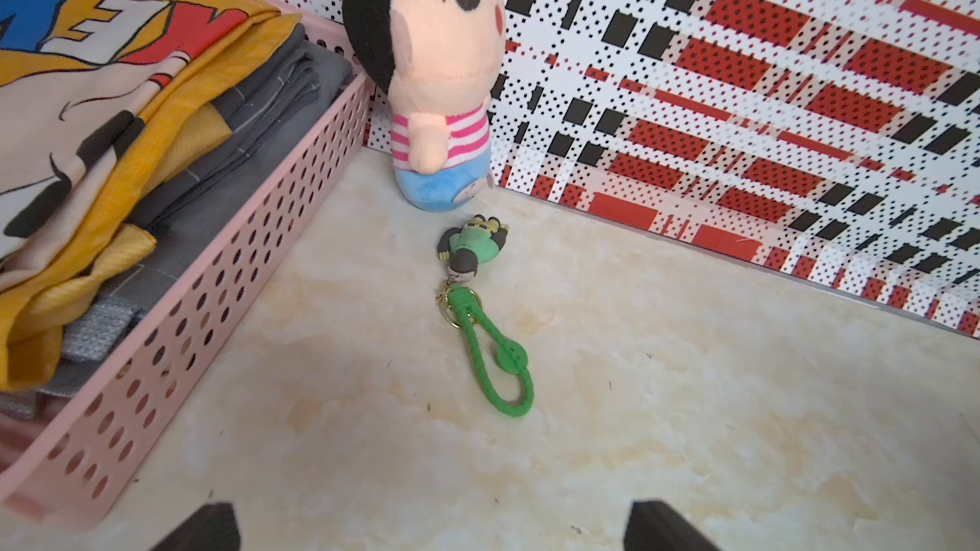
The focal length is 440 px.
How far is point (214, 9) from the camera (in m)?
0.281
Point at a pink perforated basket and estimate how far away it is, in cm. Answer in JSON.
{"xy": [51, 483], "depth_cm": 14.6}
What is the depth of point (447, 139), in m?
0.303
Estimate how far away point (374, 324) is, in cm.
28.6
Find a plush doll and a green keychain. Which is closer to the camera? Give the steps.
Plush doll: pixel (421, 4), depth ≈ 24.3 cm
Green keychain: pixel (473, 243), depth ≈ 32.1 cm
Comparison: 24.3 < 32.1
Closer to the camera: plush doll
